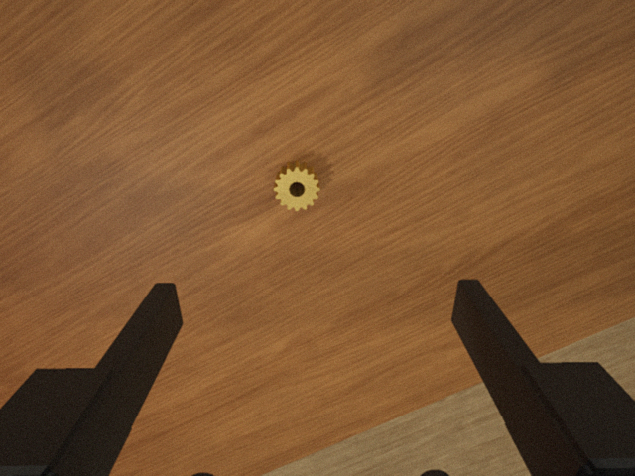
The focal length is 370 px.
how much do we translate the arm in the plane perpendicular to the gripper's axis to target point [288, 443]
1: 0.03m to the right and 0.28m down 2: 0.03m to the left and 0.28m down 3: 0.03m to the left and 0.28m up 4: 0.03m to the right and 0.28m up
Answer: 2
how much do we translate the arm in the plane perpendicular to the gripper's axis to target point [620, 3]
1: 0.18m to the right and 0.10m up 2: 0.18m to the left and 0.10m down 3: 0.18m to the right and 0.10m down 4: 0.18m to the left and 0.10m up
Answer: 1
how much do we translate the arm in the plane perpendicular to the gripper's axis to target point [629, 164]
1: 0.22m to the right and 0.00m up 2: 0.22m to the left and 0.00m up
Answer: 1
